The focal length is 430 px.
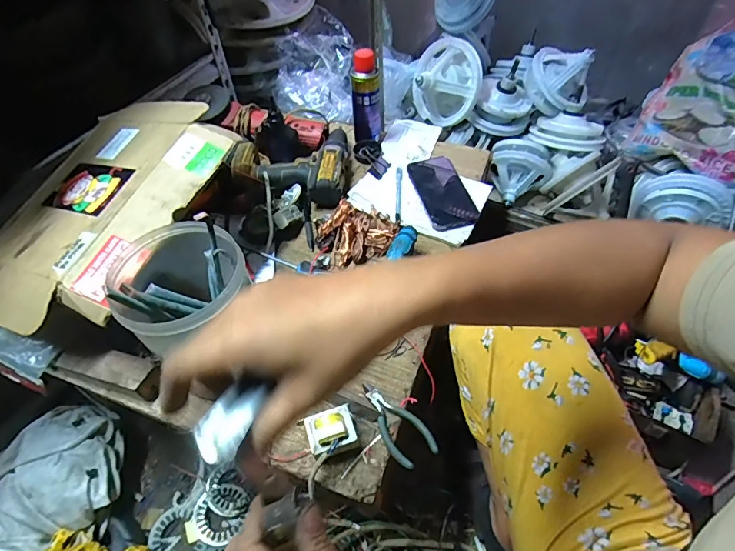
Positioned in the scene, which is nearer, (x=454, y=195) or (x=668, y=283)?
(x=668, y=283)

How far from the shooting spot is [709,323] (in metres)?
0.257

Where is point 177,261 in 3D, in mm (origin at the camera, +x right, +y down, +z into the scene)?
(-231, -17, 520)

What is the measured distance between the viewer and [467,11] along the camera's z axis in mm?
943

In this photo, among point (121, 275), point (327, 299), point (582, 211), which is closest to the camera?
point (327, 299)

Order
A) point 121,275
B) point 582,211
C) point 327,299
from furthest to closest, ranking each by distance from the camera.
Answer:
1. point 582,211
2. point 121,275
3. point 327,299

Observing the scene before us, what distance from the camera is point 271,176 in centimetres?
72.3

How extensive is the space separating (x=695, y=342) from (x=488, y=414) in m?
0.273

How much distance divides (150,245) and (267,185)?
26.9 cm

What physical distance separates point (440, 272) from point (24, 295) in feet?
1.623

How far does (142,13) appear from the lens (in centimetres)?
80.9

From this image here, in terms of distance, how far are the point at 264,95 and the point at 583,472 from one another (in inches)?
41.00

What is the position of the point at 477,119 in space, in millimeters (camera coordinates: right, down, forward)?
(231, -328, 902)

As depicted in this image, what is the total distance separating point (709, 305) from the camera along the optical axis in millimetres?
256

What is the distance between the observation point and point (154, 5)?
0.832m

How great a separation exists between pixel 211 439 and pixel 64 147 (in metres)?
0.726

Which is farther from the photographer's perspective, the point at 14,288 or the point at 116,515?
the point at 116,515

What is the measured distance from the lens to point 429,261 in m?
0.256

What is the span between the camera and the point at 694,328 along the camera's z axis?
266 millimetres

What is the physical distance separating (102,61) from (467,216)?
26.74 inches

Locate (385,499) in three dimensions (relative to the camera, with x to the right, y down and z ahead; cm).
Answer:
(3.1, 38.1, 72.9)

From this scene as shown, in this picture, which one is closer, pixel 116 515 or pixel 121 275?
pixel 121 275

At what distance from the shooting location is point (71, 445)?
71.6cm
